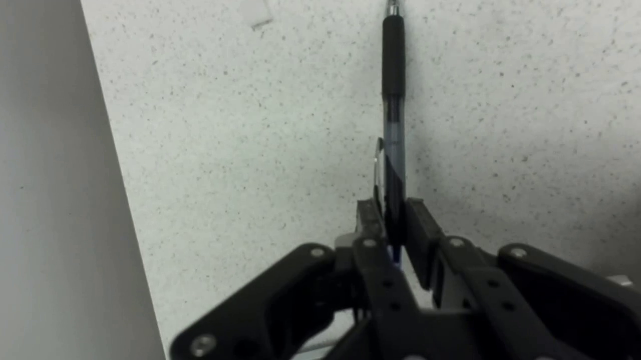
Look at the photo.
Camera distance of the point at (165, 121)? Answer in a sentence.
Relative to the camera, the point at (165, 121) sits at a depth of 26.2 cm.
Looking at this photo, what's the depth of the point at (167, 215)? Answer in a sentence.
The distance from the camera to the point at (167, 215) is 29.1 cm.
Relative to the point at (359, 266), how far back does the point at (110, 74) sit? Answer in a sentence.
From the viewpoint, the point at (110, 74) is farther than the point at (359, 266) by approximately 15.2 cm.
Looking at this photo, what's the depth of the point at (227, 36)? Answer in a sentence.
The estimated depth of the point at (227, 36) from the camera is 22.6 cm.
How far back from the lens is the point at (526, 82)? Tell me briefly.
The depth at the point at (526, 82) is 18.6 cm.
What's the depth of the point at (349, 151) in this frame? Answer in a sentence.
The estimated depth of the point at (349, 151) from the camera is 22.7 cm.
What is the direct line distance between the point at (359, 266) and the point at (110, 74)? Answer in a sentence.
The distance of the point at (359, 266) from the point at (110, 74) is about 24.5 cm.
